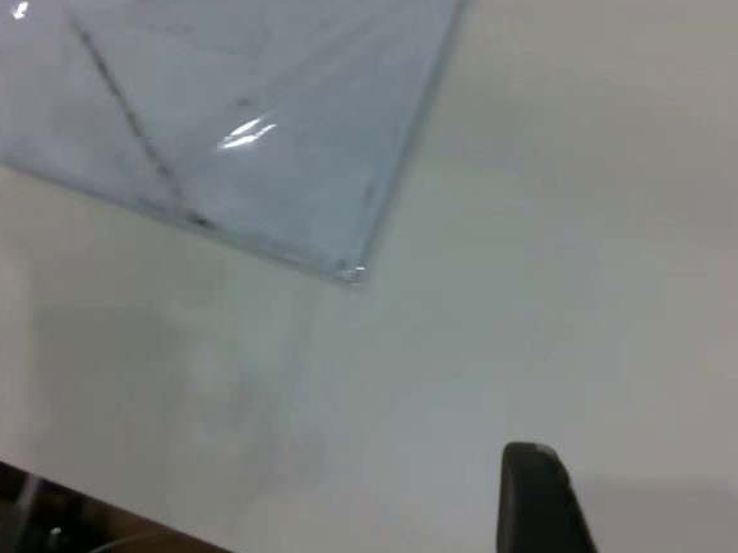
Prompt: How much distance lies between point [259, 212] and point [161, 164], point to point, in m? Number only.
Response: 0.070

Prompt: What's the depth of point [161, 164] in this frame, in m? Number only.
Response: 0.464

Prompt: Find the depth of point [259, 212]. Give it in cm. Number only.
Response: 44.7

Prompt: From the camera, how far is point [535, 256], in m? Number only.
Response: 0.417

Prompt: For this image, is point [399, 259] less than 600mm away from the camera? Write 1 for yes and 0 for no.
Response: 1

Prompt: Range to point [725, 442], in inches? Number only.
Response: 15.0

